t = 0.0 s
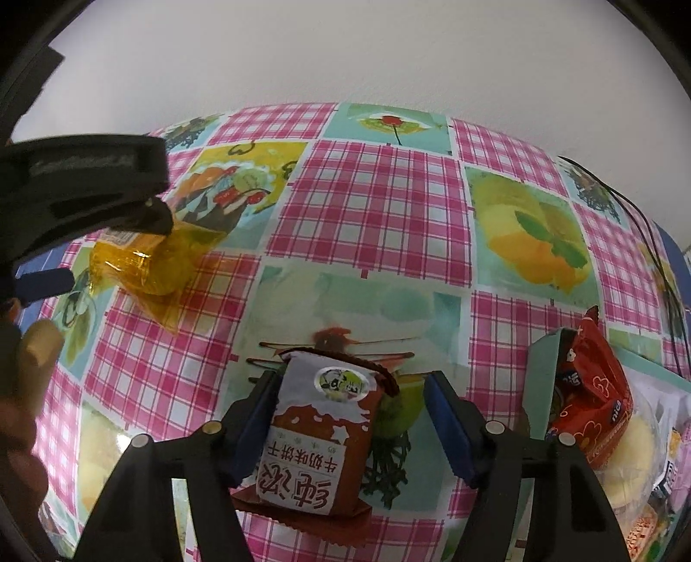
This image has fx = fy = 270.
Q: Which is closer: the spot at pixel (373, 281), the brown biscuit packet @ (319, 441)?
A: The brown biscuit packet @ (319, 441)
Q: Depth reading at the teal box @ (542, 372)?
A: 10cm
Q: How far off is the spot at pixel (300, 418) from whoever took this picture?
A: 9cm
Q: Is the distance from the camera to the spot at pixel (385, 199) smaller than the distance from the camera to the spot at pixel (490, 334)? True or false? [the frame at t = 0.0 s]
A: False
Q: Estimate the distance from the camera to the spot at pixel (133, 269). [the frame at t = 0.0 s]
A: 11cm
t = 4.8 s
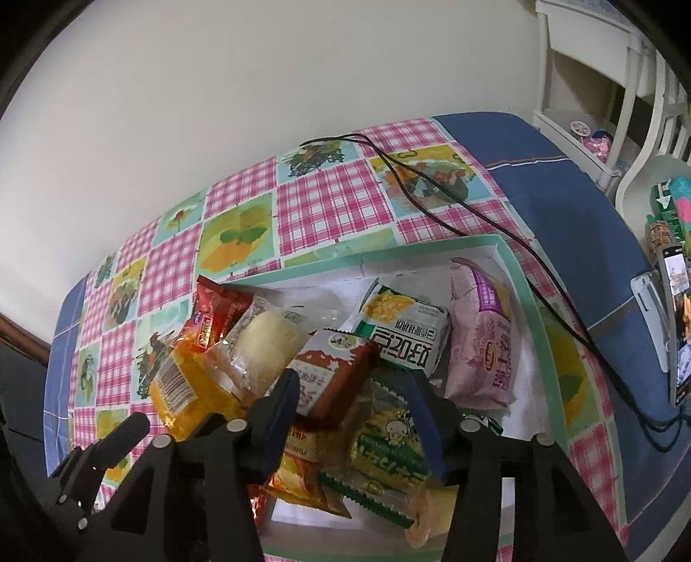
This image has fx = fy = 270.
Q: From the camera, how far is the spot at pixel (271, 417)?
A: 8cm
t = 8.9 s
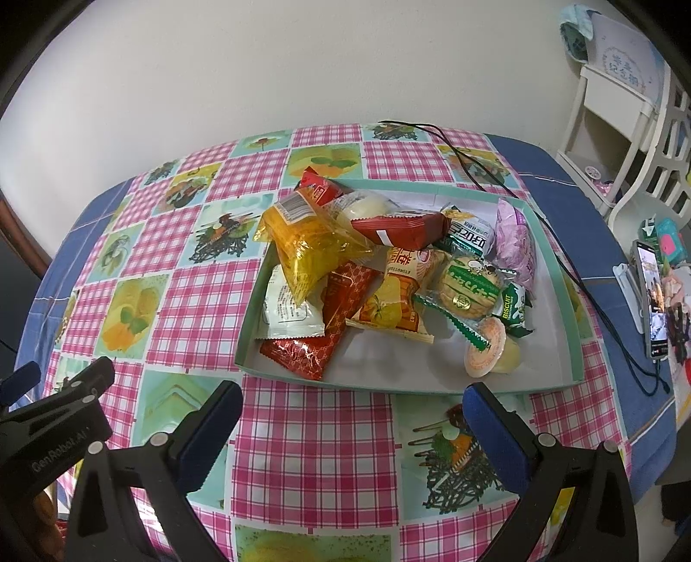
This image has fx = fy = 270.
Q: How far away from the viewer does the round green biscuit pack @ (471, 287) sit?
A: 19cm
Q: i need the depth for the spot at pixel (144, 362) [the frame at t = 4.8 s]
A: 26cm
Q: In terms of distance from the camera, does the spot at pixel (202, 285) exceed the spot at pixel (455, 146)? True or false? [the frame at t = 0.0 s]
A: False
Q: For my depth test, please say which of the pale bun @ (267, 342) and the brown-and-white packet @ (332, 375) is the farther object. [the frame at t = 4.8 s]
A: The pale bun
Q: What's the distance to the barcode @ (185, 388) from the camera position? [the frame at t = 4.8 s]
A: 14cm
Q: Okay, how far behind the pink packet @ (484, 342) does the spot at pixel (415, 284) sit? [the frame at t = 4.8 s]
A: 8cm
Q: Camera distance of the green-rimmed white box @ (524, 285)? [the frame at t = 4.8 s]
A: 17cm
